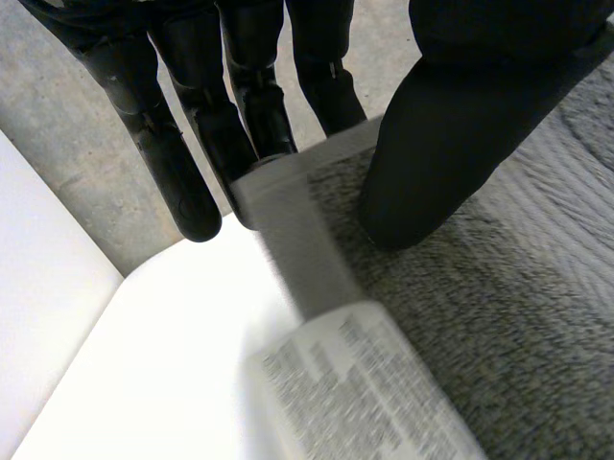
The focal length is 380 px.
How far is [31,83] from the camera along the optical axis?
17.09 inches

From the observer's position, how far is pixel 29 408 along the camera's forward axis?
288 millimetres

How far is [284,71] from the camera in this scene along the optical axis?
1.536 feet

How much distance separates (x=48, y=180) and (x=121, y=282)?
15.6 centimetres

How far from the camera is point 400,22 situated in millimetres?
471

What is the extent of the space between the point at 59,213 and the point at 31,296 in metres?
0.14

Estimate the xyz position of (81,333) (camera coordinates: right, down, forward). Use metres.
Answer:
(-0.231, 0.103, 0.380)

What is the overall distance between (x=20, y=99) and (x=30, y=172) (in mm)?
85

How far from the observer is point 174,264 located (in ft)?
1.46

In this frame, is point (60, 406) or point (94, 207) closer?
point (60, 406)

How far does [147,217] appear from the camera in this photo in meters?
0.51

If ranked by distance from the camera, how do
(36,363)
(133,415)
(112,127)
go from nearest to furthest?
(133,415), (36,363), (112,127)

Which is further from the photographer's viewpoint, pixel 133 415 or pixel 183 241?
pixel 183 241

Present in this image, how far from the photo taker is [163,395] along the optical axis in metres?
0.23

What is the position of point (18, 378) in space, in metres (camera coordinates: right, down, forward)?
(-0.228, 0.115, 0.295)

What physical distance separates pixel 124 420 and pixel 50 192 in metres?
0.35

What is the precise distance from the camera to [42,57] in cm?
42.8
